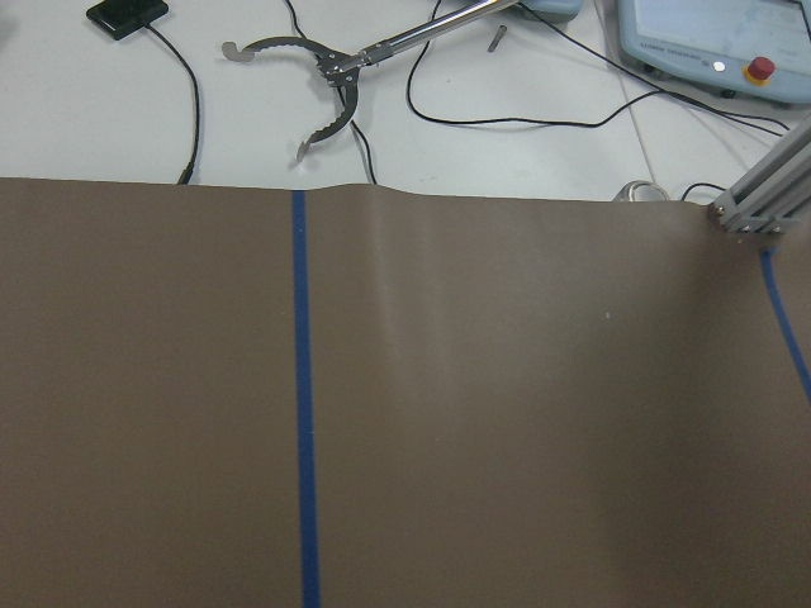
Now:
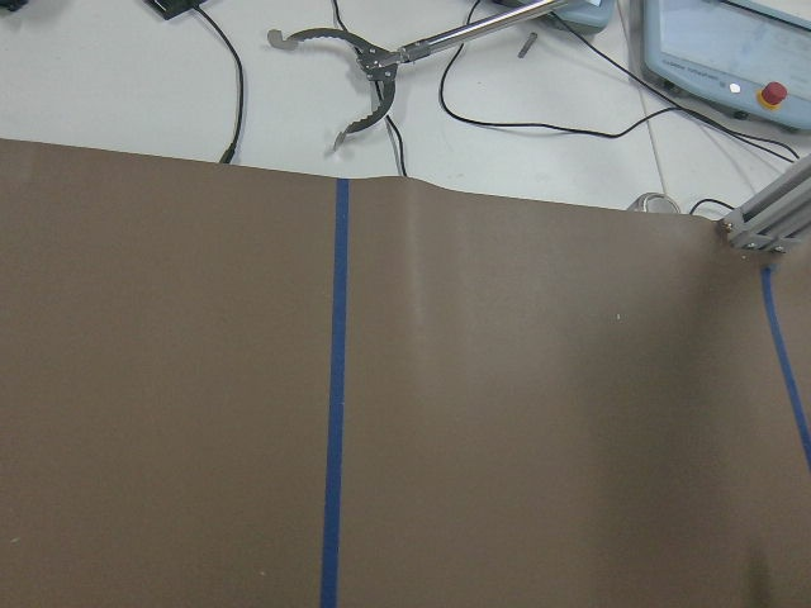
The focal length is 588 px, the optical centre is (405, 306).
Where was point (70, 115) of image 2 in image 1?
[17, 147]
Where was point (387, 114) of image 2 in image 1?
[351, 120]
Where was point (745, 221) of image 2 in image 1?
[737, 203]
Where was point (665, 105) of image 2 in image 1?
[647, 90]
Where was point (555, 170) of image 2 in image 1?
[535, 165]
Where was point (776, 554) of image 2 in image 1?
[800, 564]
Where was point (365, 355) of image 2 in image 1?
[331, 378]
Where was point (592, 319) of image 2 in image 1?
[579, 321]
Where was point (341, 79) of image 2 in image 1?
[302, 87]
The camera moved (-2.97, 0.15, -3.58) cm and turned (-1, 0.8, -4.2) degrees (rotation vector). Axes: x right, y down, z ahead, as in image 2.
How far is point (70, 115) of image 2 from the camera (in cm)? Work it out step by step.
Match in image 1: (17, 147)
Lens distortion: small
With the camera's turn undone = (17, 147) rotated by (1, -0.8, 4.2) degrees = (16, 106)
Disparity in x = 16 - 70 = -54 px
Pixels from centre = 16 - 405 = -389 px
Depth = (focal length * move right - pixels from centre * move ahead) / disparity = (588 * (-2.97) - (-389) * (-3.58)) / (-54) = (-1746.36 - 1392.62) / (-54) = -3138.98 / (-54) = 58.1 cm
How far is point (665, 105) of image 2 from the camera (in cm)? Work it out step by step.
Match in image 1: (647, 90)
Lens distortion: small
With the camera's turn undone = (647, 90) rotated by (1, -0.8, 4.2) degrees = (654, 98)
Disparity in x = 654 - 665 = -11 px
Pixels from centre = 654 - 405 = 249 px
Depth = (focal length * move right - pixels from centre * move ahead) / disparity = (588 * (-2.97) - 249 * (-3.58)) / (-11) = (-1746.36 - (-891.42)) / (-11) = -854.94 / (-11) = 77.7 cm
